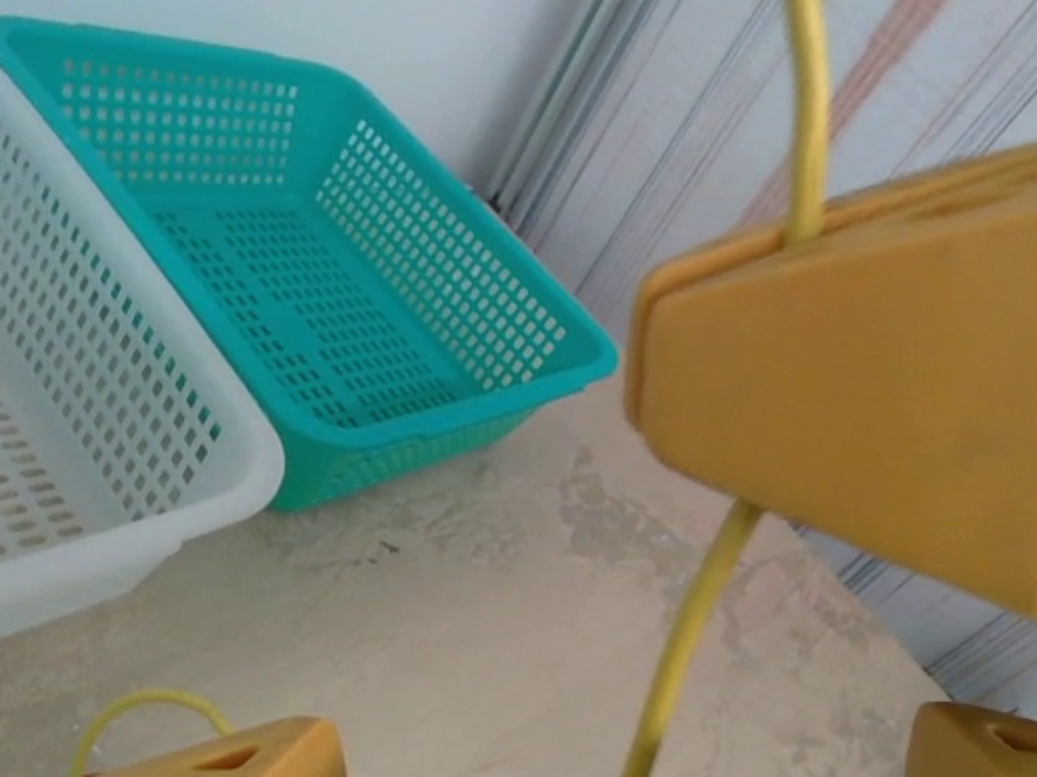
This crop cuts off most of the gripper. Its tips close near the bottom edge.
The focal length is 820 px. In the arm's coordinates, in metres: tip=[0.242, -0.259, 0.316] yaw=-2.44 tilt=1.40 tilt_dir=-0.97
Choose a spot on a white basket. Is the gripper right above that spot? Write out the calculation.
White basket: pixel (109, 440)
Where the gripper would land: (618, 743)
Gap right in the picture ≈ -0.135 m
Gap up in the picture ≈ 0.258 m
Picture right, in the arm's axes = (cos(yaw), sin(yaw)) = (cos(-2.44), sin(-2.44)) = (-0.764, -0.645)
Picture up, in the arm's axes = (-sin(yaw), cos(yaw)) = (0.645, -0.764)
Move = gap right × picture right + gap up × picture up = -0.135 × (-0.764, -0.645) + 0.258 × (0.645, -0.764) = (0.270, -0.110) m
Goal = tip + move = (0.242, -0.259) + (0.270, -0.110) = (0.512, -0.369) m
Distance to move = √(0.270² + (-0.110)²) = 0.292 m
Lined up (within 0.02 m)? 0.292 ≥ 0.02, so no
